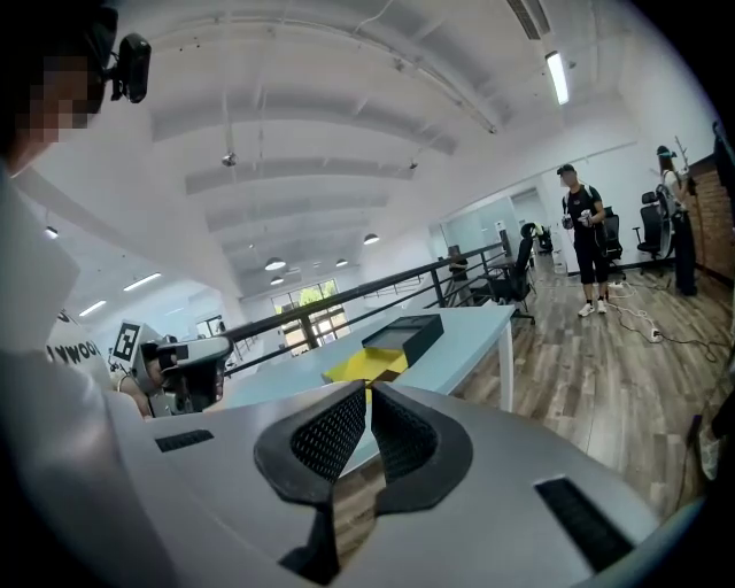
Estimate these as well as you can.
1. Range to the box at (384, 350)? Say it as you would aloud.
Sixty centimetres
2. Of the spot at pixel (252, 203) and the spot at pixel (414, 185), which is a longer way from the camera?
The spot at pixel (414, 185)
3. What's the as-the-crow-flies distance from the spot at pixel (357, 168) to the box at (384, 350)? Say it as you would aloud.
Four hundred thirty-six centimetres
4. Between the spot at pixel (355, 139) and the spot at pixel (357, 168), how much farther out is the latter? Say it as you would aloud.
Ninety-three centimetres
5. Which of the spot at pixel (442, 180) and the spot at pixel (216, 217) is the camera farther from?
The spot at pixel (442, 180)
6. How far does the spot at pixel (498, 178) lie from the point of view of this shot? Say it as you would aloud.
Two hundred eighty-five centimetres
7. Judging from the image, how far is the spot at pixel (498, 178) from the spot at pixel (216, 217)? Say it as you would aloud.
Six hundred forty-six centimetres
